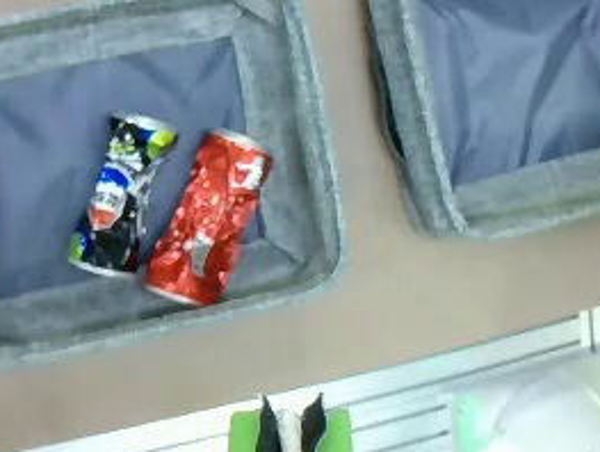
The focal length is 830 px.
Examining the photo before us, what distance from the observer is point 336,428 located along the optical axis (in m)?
0.139

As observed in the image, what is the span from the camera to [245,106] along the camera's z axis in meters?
0.613

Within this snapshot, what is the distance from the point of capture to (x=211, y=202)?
57.4 cm

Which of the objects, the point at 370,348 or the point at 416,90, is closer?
the point at 416,90

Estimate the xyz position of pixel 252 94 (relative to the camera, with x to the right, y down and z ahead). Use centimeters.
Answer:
(-3.5, -9.8, 61.0)

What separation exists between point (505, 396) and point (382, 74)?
16.24 inches

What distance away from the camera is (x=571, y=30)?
27.01 inches

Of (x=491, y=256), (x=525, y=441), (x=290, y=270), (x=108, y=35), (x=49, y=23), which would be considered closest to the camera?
(x=49, y=23)

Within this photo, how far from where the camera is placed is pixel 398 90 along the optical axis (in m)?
0.612

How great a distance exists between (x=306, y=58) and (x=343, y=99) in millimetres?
90

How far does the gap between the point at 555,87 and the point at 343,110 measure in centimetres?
19.6

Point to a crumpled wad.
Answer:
(290, 439)

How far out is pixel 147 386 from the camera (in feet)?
2.032

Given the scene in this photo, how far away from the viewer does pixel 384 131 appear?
0.649 meters

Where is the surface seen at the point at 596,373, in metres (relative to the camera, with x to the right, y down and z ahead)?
(0.338, 0.164, 0.888)

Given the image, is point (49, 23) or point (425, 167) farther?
point (425, 167)

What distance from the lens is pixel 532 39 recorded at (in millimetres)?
676

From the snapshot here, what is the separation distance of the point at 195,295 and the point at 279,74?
17.3cm
